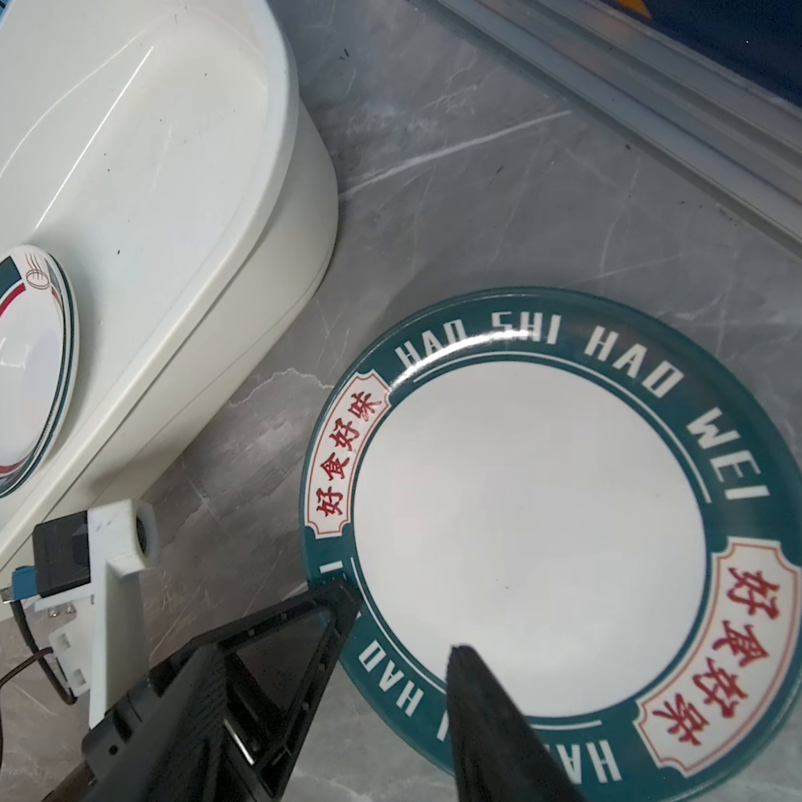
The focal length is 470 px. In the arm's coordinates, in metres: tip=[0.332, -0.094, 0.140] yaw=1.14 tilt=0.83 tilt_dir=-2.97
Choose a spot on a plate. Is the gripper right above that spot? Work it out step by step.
Plate: pixel (555, 505)
Where the gripper would land: (485, 578)
Gap right in the image: about 0.030 m
Gap up in the image: about 0.029 m
Image right, in the arm's axes = (cos(yaw), sin(yaw)) = (cos(1.14), sin(1.14)) = (0.418, 0.909)
Image up, in the arm's axes = (-sin(yaw), cos(yaw)) = (-0.909, 0.418)
Move = gap right * image right + gap up * image up = 0.030 * (0.418, 0.909) + 0.029 * (-0.909, 0.418) = (-0.014, 0.039) m
New position = tip + move = (0.332, -0.094) + (-0.014, 0.039) = (0.318, -0.055) m
Distance to move = sqrt((-0.014)^2 + 0.039^2) = 0.041 m
Lined up (within 0.02 m)? 0.041 >= 0.02, so no
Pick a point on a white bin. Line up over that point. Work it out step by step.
White bin: pixel (129, 148)
Where the gripper would land: (485, 578)
Gap right in the image: about -0.265 m
Gap up in the image: about 0.296 m
Image right, in the arm's axes = (cos(yaw), sin(yaw)) = (cos(1.14), sin(1.14)) = (0.418, 0.909)
Image up, in the arm's axes = (-sin(yaw), cos(yaw)) = (-0.909, 0.418)
Move = gap right * image right + gap up * image up = -0.265 * (0.418, 0.909) + 0.296 * (-0.909, 0.418) = (-0.380, -0.117) m
New position = tip + move = (0.332, -0.094) + (-0.380, -0.117) = (-0.048, -0.211) m
Distance to move = sqrt((-0.380)^2 + (-0.117)^2) = 0.398 m
Lined up to begin with (within 0.02 m)? 0.398 >= 0.02, so no
